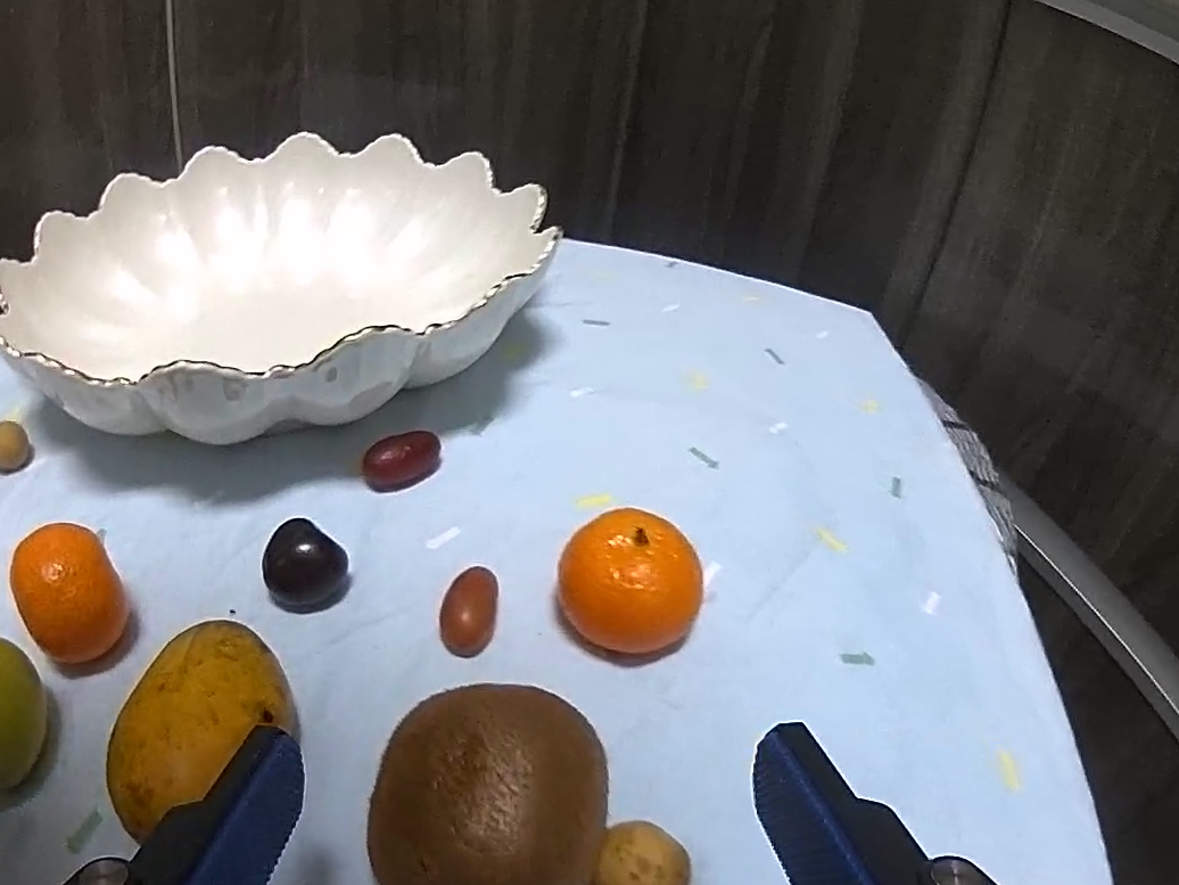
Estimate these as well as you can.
Input: The tiny tan fruit located at (637, 869) is not as close as the dark plum to which side edge of the photo, left or right?
Output: left
Input: Asked to hand over the left-hand one of the two as seen in the picture, which would you give, the tiny tan fruit located at (637, 869) or the dark plum?
Output: the dark plum
Input: Were both items moved onto the same ray from the camera without changing their distances, which would be the occluded one, the brown kiwi or the dark plum?
Output: the dark plum
Input: Imagine walking toward the camera from a point far beyond both objects along its line of sight. Which would you reach first, the brown kiwi or the dark plum?
Output: the dark plum
